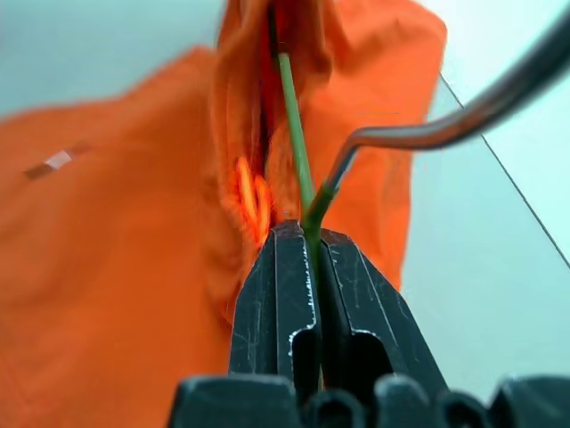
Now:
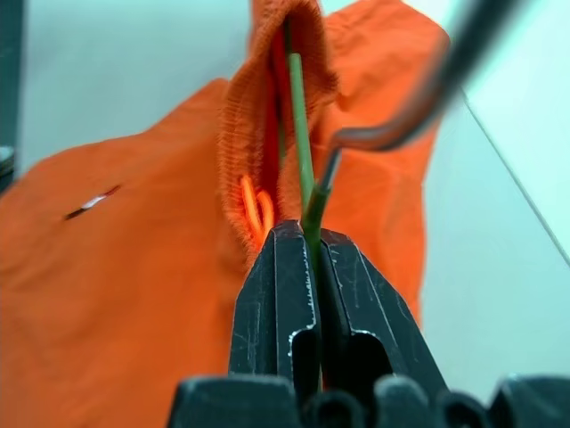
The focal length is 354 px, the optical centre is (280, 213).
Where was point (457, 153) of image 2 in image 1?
hidden
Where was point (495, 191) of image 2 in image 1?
[493, 169]
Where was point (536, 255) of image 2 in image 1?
[535, 236]
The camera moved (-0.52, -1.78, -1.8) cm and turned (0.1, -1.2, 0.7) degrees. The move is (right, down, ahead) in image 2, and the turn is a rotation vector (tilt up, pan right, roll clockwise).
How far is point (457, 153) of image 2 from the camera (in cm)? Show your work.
In image 1: hidden, so can't triangulate
Depth: about 30.3 cm
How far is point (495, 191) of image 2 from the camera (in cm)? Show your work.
In image 1: (493, 169)
Lens distortion: small
With the camera's turn undone = (493, 169) rotated by (-0.1, 1.2, -0.7) degrees = (503, 166)
Parallax in y = 166 - 191 = -25 px
Pixels from centre = 166 - 213 = -47 px
Depth = (focal length * move down - pixels from centre * move ahead) / parallax = (354 * (-1.78) - (-47) * (-1.8)) / (-25) = (-630.12 - 84.6) / (-25) = -714.72 / (-25) = 28.6 cm
